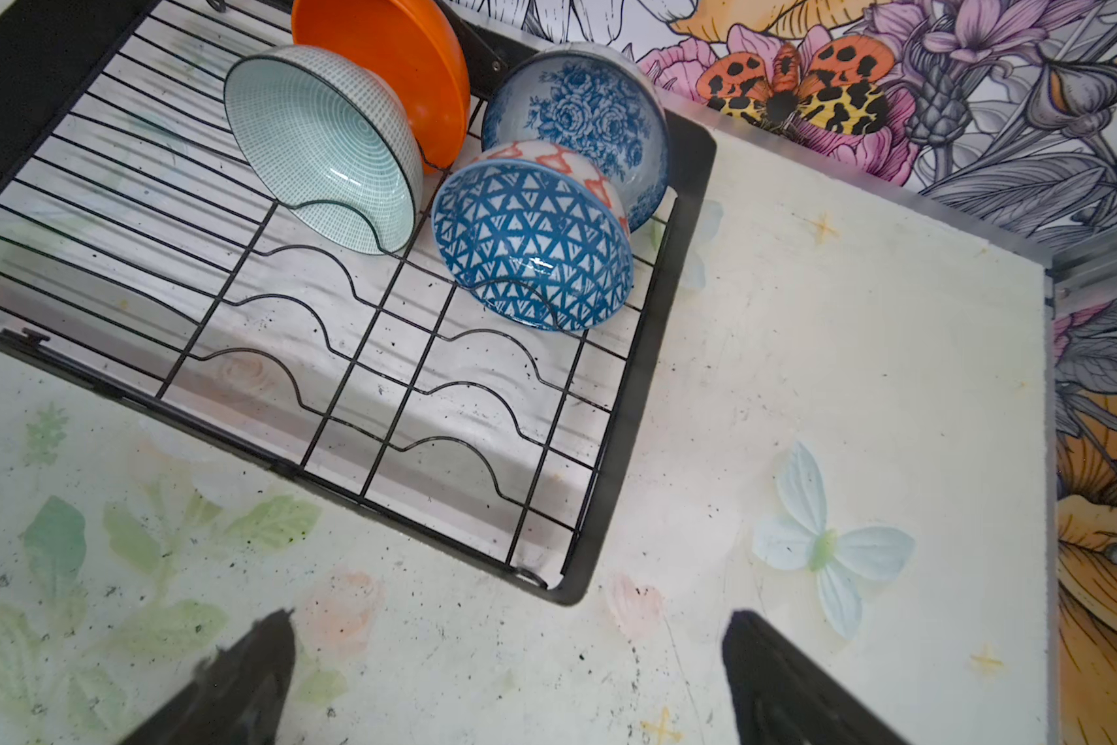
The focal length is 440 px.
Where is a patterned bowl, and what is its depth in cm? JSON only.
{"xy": [316, 119], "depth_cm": 26.0}
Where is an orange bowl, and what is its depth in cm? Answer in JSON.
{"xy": [368, 15], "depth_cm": 24.4}
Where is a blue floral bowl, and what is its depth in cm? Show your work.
Pixel: (577, 97)
Endpoints: (509, 77), (668, 165)
Size in the image = sqrt((668 - 509)**2 + (165 - 77)**2) = 182 px
Physical size ~ 10.7 cm
Distance from the camera = focal length * physical size / size in the image = 440 * 10.7 / 182 = 25.9 cm
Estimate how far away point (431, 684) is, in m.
0.251
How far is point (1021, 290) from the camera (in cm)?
36.9
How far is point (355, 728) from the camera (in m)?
0.242
